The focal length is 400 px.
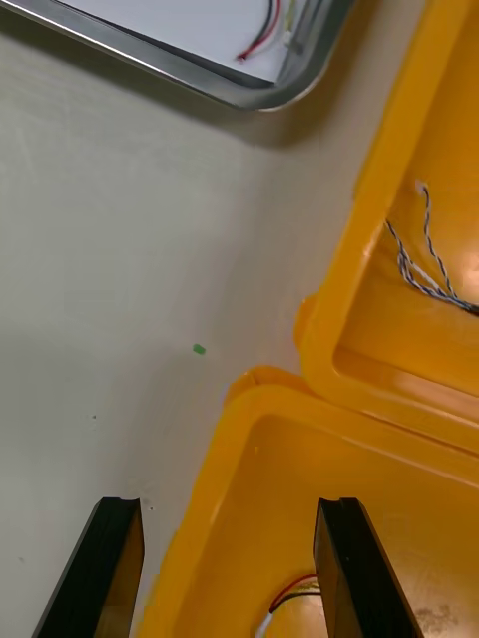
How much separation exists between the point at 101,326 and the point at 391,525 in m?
0.230

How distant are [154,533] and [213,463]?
0.389ft

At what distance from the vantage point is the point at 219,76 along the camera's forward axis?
22.3 cm

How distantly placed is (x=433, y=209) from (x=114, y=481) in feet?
0.870

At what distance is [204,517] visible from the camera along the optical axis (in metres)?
0.191

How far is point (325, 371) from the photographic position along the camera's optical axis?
182 millimetres

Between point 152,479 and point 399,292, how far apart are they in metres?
0.199

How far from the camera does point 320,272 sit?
242mm

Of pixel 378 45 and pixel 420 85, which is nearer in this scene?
pixel 420 85

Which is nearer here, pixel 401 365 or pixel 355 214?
pixel 355 214

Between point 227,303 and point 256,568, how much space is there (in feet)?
0.592

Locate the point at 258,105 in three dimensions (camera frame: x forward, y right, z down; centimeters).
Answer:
(21.1, 1.5, -11.5)

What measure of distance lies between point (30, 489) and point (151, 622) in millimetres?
119

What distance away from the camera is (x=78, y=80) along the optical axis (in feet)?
0.756

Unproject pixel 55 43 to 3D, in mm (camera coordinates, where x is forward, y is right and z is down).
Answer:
(228, -103, -161)

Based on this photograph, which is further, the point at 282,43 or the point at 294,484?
the point at 294,484

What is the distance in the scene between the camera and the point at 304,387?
0.186 metres

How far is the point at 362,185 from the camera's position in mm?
172

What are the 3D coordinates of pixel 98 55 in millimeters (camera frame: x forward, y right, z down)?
(229, -78, -155)

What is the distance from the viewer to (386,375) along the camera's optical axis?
216mm

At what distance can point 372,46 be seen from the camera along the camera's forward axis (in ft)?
0.740
